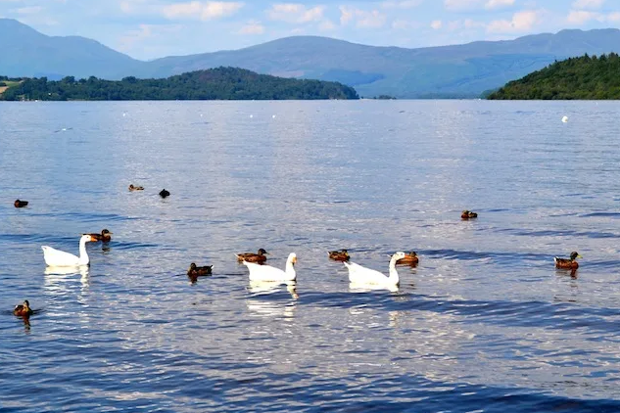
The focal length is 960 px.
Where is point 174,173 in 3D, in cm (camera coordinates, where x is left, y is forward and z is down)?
(1084, 7710, -263)

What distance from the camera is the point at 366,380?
23240 mm

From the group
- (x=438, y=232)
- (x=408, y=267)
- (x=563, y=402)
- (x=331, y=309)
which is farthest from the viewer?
(x=438, y=232)

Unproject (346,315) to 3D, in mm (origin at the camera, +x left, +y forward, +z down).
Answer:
(-1130, 29877, 3404)

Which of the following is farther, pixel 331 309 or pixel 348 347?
pixel 331 309

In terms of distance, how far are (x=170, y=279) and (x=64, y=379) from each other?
39.1 ft

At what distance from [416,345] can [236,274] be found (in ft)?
38.7

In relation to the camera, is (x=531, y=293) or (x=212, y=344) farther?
(x=531, y=293)

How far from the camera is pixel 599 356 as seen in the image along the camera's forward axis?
24990 mm

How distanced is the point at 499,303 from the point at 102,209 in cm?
3028

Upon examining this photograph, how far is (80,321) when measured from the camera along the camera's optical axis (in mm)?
29015

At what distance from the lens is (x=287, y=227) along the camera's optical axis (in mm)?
47810

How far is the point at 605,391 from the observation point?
22301 mm

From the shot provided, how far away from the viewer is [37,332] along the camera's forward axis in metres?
27.7

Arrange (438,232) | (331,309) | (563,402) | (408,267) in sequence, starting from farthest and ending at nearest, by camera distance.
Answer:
1. (438,232)
2. (408,267)
3. (331,309)
4. (563,402)

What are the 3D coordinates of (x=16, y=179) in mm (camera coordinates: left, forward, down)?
(22553, 73846, -2065)

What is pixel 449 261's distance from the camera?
3832 centimetres

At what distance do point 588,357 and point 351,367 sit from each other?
6.25m

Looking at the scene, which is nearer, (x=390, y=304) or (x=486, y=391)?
(x=486, y=391)

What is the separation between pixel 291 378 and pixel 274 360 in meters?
1.50

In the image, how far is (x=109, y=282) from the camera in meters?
35.1

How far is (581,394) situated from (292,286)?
45.9ft

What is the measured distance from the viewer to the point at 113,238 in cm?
4476
